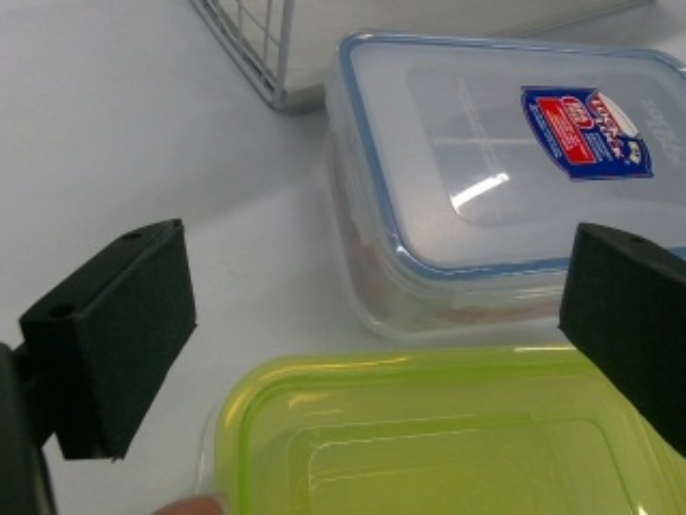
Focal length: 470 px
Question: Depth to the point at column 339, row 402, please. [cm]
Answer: 18.2

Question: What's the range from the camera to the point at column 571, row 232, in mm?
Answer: 176

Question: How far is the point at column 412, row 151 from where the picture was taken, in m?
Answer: 0.180

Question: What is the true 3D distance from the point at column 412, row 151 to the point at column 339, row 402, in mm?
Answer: 102

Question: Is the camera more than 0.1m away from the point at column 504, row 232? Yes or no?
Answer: yes

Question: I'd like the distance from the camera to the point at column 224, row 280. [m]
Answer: 0.202

